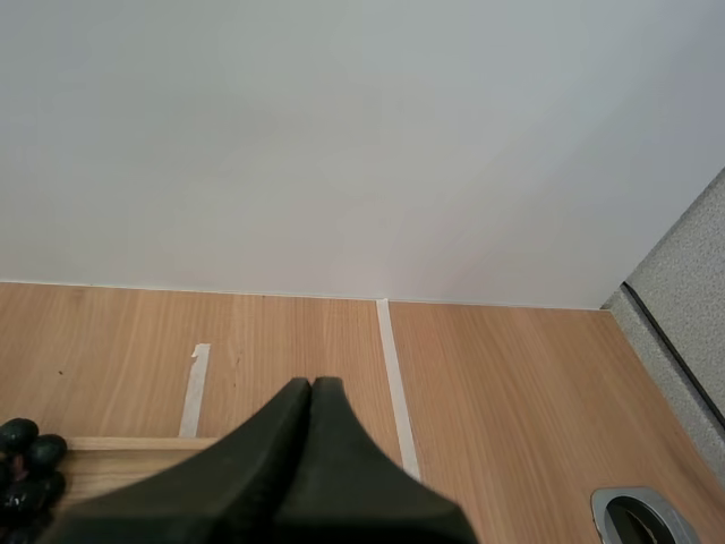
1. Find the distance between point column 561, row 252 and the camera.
42.4 centimeters
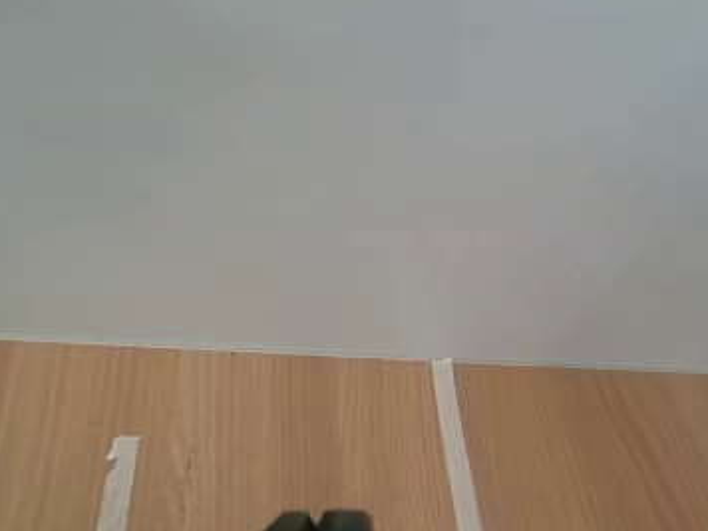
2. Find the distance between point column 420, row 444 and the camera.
39.3 centimeters
